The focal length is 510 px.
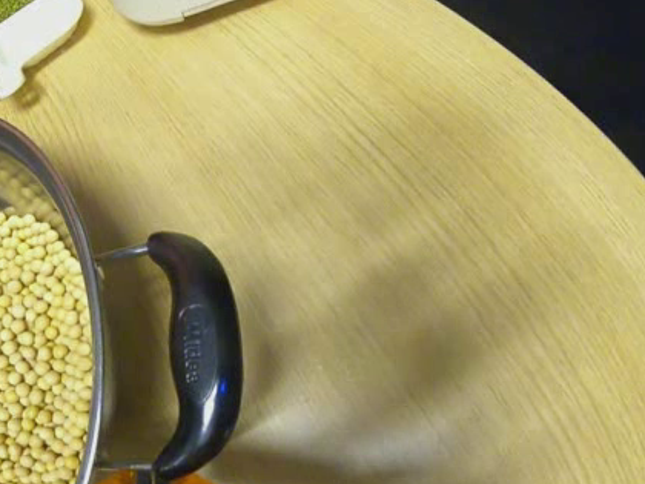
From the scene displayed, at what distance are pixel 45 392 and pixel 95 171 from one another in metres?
0.128

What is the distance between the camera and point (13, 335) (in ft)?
0.594

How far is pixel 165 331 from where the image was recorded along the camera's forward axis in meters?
0.190

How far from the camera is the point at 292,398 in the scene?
0.579 feet

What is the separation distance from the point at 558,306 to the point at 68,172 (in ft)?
0.800

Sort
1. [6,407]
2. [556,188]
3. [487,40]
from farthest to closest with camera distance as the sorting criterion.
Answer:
1. [487,40]
2. [556,188]
3. [6,407]

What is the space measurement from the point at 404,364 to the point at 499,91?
0.155 m

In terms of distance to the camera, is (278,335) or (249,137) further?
(249,137)

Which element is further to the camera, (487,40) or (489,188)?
(487,40)

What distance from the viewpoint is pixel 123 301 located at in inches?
7.70

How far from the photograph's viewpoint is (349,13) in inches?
10.28

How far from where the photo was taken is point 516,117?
222 millimetres

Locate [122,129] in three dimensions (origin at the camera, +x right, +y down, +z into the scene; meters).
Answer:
(-0.102, -0.069, 0.237)

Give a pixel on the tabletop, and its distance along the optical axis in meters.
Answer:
[384, 231], 0.203 meters

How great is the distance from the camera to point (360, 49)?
0.810 ft

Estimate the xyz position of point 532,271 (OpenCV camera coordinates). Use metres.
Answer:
(0.089, 0.012, 0.192)

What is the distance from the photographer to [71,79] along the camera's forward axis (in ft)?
0.851

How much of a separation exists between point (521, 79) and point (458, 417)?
0.183 meters
